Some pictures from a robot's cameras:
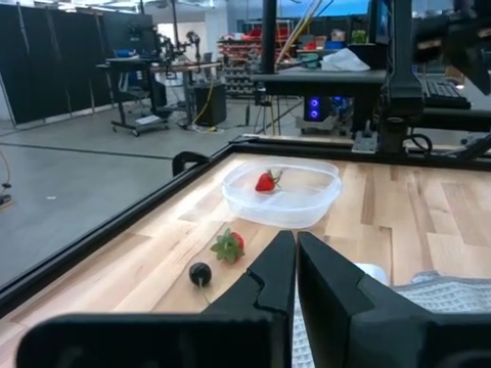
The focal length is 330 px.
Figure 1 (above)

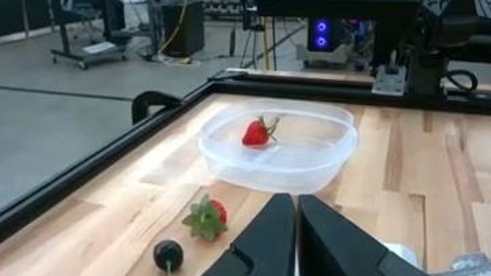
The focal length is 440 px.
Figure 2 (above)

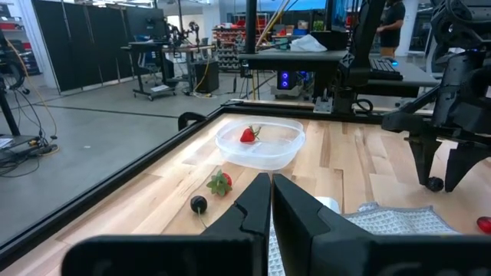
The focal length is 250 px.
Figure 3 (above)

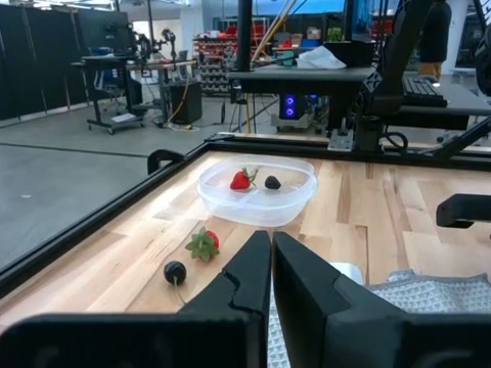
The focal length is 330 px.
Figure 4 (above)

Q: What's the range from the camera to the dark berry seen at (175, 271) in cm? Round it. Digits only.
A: 36
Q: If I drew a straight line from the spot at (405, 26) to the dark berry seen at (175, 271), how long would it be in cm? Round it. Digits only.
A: 53
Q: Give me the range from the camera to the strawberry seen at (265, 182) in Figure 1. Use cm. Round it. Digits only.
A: 57
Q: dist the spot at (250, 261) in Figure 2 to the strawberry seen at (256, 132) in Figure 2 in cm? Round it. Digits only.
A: 50
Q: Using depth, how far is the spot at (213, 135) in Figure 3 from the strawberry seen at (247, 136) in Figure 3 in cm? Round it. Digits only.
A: 11
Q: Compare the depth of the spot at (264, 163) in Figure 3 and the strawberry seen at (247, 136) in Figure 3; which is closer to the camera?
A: spot at (264, 163) in Figure 3
